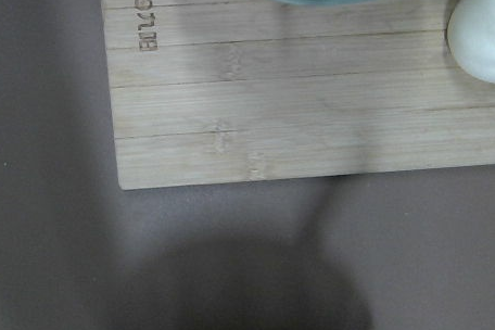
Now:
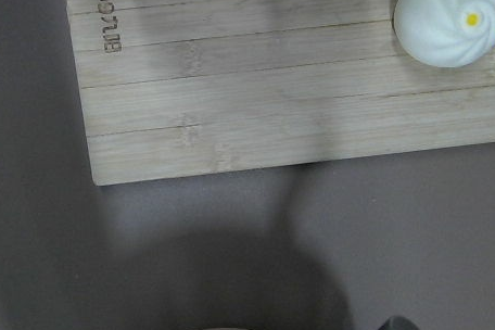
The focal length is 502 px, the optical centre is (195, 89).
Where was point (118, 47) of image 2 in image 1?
[154, 46]
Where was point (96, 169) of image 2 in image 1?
[122, 173]
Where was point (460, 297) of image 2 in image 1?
[486, 315]
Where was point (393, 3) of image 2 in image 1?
[448, 13]
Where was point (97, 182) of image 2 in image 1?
[122, 186]
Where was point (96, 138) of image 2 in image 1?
[124, 140]
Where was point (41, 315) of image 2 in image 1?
[56, 318]
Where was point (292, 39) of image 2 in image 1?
[339, 46]
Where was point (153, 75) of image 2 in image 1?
[189, 77]
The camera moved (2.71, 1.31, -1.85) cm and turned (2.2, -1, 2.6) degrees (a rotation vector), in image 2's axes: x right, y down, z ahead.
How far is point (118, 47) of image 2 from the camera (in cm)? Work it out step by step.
Match in image 1: (154, 46)
Lens distortion: small
Without the rotation = (154, 46) rotated by (-2.2, 1, -2.6) degrees = (161, 67)
Parallax in x = 161 - 118 = 43 px
Pixels from centre = 161 - 195 = -34 px
Depth = (focal length · move right - pixels from centre · move ahead) / parallax = (502 · 2.71 - (-34) · (-1.85)) / 43 = (1360.42 - 62.9) / 43 = 1297.52 / 43 = 30.2 cm
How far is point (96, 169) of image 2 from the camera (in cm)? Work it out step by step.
Match in image 1: (122, 173)
Lens distortion: small
Without the rotation = (122, 173) rotated by (-2.2, 1, -2.6) degrees = (135, 196)
Parallax in x = 135 - 96 = 39 px
Pixels from centre = 135 - 195 = -60 px
Depth = (focal length · move right - pixels from centre · move ahead) / parallax = (502 · 2.71 - (-60) · (-1.85)) / 39 = (1360.42 - 111) / 39 = 1249.42 / 39 = 32.0 cm
